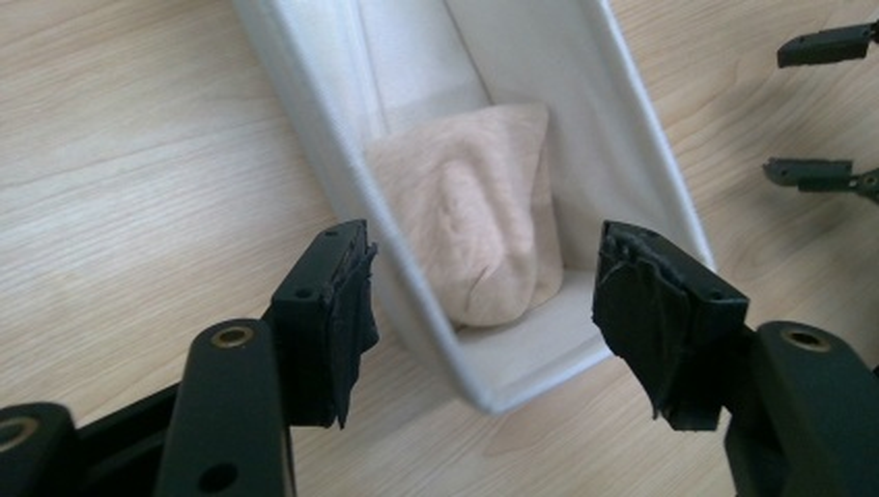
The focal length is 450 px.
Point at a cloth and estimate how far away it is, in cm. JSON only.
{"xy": [488, 218], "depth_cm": 19.4}
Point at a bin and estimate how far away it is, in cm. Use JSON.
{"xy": [351, 172], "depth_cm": 12.8}
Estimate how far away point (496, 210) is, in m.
0.195
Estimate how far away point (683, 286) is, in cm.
7.8
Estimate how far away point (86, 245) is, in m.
0.191
